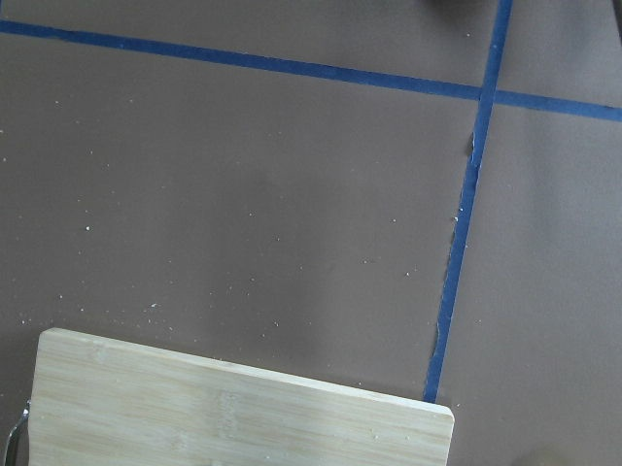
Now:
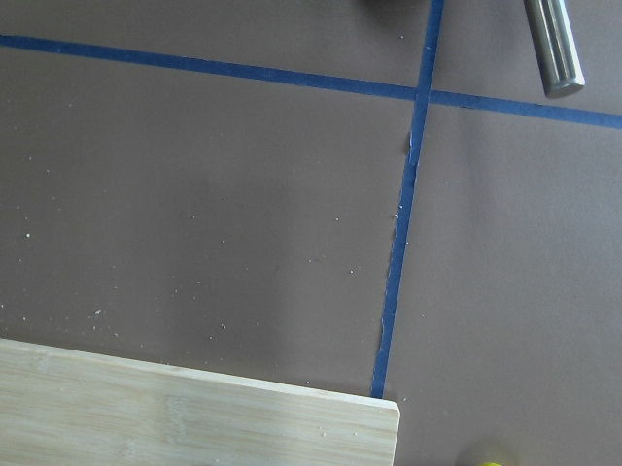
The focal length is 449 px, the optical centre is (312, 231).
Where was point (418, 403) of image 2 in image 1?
[472, 409]
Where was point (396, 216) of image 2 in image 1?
[455, 219]
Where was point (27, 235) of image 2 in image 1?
[87, 228]
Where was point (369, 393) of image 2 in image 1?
[422, 397]
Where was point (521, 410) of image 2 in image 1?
[579, 421]
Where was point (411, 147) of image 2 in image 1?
[474, 148]
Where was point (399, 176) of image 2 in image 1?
[461, 178]
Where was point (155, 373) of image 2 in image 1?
[209, 368]
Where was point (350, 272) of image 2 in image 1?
[406, 274]
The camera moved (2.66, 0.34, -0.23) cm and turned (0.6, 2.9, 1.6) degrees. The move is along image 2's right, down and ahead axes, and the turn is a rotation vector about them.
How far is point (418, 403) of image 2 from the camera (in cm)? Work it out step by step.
Same point in image 1: (472, 409)
Lens distortion: small
Without the rotation = (472, 409) rotated by (-0.6, -2.9, -1.6) degrees = (452, 407)
Shift in x = 452 - 418 = 34 px
Pixels from centre = 452 - 312 = 140 px
Depth = (focal length * move right - pixels from centre * move ahead) / shift = (449 * 2.66 - 140 * (-0.23)) / 34 = (1194.34 - (-32.2)) / 34 = 1226.54 / 34 = 36.1 cm
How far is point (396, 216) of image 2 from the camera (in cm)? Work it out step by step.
Same point in image 1: (455, 219)
Lens distortion: small
Without the rotation = (455, 219) rotated by (-0.6, -2.9, -1.6) degrees = (430, 220)
Shift in x = 430 - 396 = 34 px
Pixels from centre = 430 - 312 = 118 px
Depth = (focal length * move right - pixels from centre * move ahead) / shift = (449 * 2.66 - 118 * (-0.23)) / 34 = (1194.34 - (-27.14)) / 34 = 1221.48 / 34 = 35.9 cm
